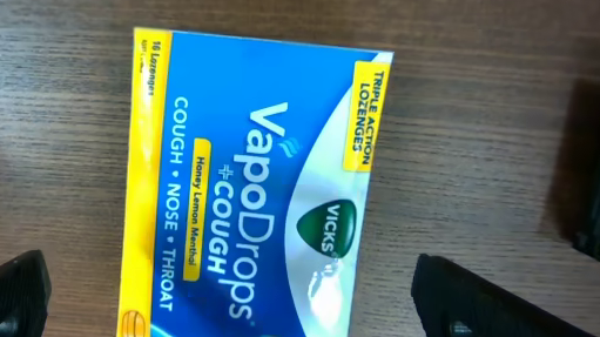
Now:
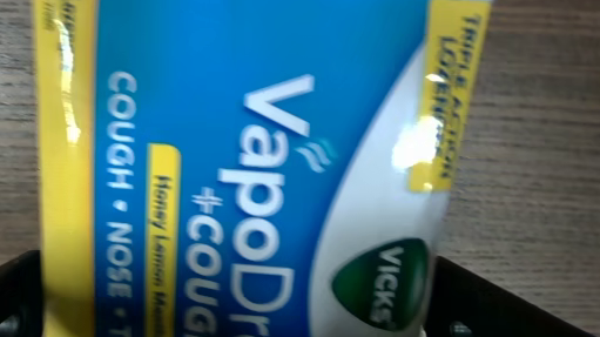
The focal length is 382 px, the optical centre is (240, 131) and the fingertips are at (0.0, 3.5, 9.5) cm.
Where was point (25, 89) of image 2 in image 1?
[107, 104]
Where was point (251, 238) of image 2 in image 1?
[250, 196]
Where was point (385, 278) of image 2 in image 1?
[329, 224]
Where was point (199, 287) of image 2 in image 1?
[218, 225]
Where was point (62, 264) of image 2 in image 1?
[139, 209]
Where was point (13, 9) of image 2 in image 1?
[105, 54]
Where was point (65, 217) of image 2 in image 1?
[142, 180]
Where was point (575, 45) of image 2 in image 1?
[469, 87]
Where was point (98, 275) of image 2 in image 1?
[158, 216]
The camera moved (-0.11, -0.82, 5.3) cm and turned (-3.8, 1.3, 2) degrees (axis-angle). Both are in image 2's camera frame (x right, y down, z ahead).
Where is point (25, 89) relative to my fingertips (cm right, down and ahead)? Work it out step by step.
In image 1: (107, 104)
Lens distortion: small
Without the rotation = (107, 104) rotated by (3.8, -1.3, -2) degrees = (95, 83)
Parallax in x = 95 - 25 = 70 px
Pixels from centre = 95 - 240 = -145 px
Depth = (focal length * move right - pixels from centre * move ahead) / parallax = (382 * (-0.11) - (-145) * 5.3) / 70 = (-42.02 - (-768.5)) / 70 = 726.48 / 70 = 10.4 cm
Right of the camera = (x - centre x) * depth / focal length = (25 - 240) * 10.4 / 382 = -5.9 cm
Down from the camera = (y - centre y) * depth / focal length = (89 - 131) * 10.4 / 382 = -1.1 cm
Offset = (right, down, depth) - fingertips = (-5.9, -1.1, 10.4) - (0.0, 3.5, 9.5) = (-5.9, -4.6, 0.9) cm
Would the fingertips close on that exact spot? no
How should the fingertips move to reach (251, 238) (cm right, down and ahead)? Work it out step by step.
In image 1: (250, 196)
Lens distortion: small
Without the rotation = (250, 196) rotated by (3.8, -1.3, -2) degrees = (243, 170)
Parallax in y = 170 - 238 = -68 px
Pixels from centre = 170 - 131 = 39 px
Depth = (focal length * move down - pixels from centre * move ahead) / parallax = (382 * (-0.82) - 39 * 5.3) / (-68) = (-313.24 - 206.7) / (-68) = -519.94 / (-68) = 7.6 cm
Right of the camera = (x - centre x) * depth / focal length = (251 - 240) * 7.6 / 382 = 0.2 cm
Down from the camera = (y - centre y) * depth / focal length = (238 - 131) * 7.6 / 382 = 2.1 cm
Offset = (right, down, depth) - fingertips = (0.2, 2.1, 7.6) - (0.0, 3.5, 9.5) = (0.2, -1.4, -1.9) cm
Would the fingertips close on that exact spot? no
